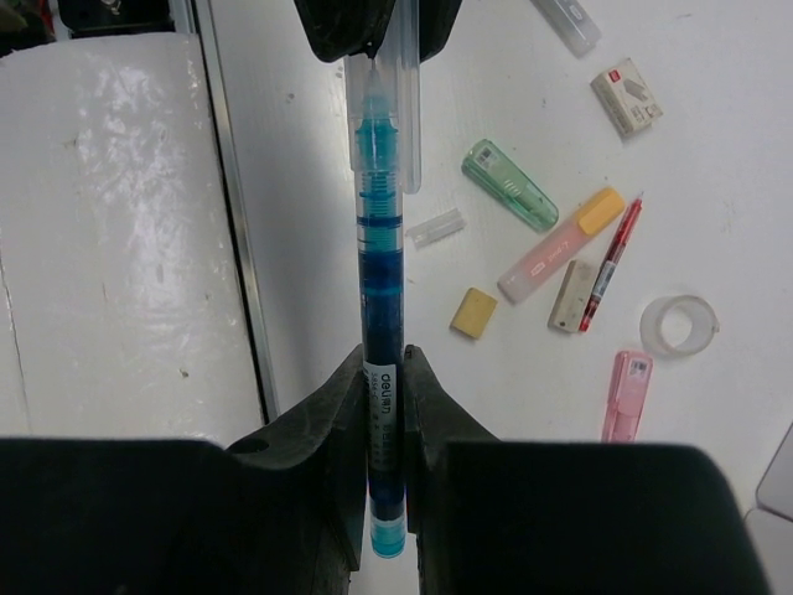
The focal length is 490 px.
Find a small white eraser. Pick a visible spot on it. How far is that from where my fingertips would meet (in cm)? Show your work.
Where the fingertips would meet: at (388, 356), depth ≈ 14.9 cm
Small white eraser: at (632, 105), depth ≈ 37.6 cm
Ahead = object depth − fingertip depth = 37.6 − 14.9 = 22.7 cm
Right of the fingertips ≈ 18.1 cm
Down from the fingertips ≈ -16.5 cm
Total distance = √(ahead² + right² + down²) = √(22.7² + 18.1² + (-16.5)²) = 33.4 cm
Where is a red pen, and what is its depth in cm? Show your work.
Position in the image: (628, 222)
Opposite edges: (580, 330), (640, 198)
Span in pixels = √((640 − 580)² + (330 − 198)²) = 145 px
Physical span ≈ 11.8 cm
Depth = focal length × physical span ÷ span in pixels = 490 × 11.8 ÷ 145 = 39.9 cm
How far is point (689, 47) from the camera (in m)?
0.404
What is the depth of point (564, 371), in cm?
37.4
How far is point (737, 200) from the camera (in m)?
0.404
